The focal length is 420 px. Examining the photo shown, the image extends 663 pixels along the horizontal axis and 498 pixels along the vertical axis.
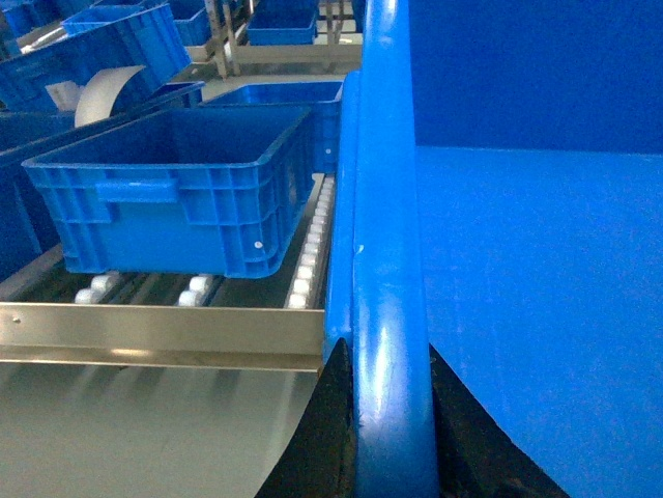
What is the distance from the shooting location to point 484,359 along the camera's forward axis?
0.237 m

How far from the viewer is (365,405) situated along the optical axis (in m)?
0.075

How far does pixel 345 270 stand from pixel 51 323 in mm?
593

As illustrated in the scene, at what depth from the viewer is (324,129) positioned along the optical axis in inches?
36.23

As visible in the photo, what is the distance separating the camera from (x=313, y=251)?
67.9 cm

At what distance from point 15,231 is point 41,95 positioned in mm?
526

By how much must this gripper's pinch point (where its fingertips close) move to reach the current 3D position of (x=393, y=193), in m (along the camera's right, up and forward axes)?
(0.004, 0.038, 0.001)

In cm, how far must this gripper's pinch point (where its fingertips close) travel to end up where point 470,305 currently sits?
16.9

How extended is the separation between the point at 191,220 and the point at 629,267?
1.545 ft

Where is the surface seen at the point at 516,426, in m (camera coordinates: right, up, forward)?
(0.091, -0.088, 0.216)

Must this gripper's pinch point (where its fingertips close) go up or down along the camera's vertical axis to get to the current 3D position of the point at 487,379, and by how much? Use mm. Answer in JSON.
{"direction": "down", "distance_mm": 45}

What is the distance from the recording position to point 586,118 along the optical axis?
0.956 feet

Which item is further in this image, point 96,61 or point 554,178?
point 96,61

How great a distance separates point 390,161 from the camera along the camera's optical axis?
4.18 inches

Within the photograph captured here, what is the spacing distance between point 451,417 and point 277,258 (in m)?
0.545

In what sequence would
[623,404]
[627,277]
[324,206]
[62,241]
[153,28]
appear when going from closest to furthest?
[623,404], [627,277], [62,241], [324,206], [153,28]

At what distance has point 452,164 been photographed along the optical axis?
309mm

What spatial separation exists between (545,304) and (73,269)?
2.067 ft

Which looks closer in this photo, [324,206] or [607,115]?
[607,115]

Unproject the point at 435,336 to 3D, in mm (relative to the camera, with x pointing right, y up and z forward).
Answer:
(56, -47, 247)

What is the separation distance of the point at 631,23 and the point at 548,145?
0.321 ft

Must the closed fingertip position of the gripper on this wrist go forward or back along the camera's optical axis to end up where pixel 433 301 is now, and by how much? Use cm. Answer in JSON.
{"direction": "forward", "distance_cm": 15.8}

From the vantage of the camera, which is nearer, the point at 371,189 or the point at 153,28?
the point at 371,189

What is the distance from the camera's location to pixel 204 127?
91.0 cm

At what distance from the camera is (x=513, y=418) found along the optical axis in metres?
0.218

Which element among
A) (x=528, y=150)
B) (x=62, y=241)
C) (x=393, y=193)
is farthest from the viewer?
(x=62, y=241)

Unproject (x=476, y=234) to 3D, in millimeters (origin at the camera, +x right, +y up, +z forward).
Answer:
(91, 15, 281)
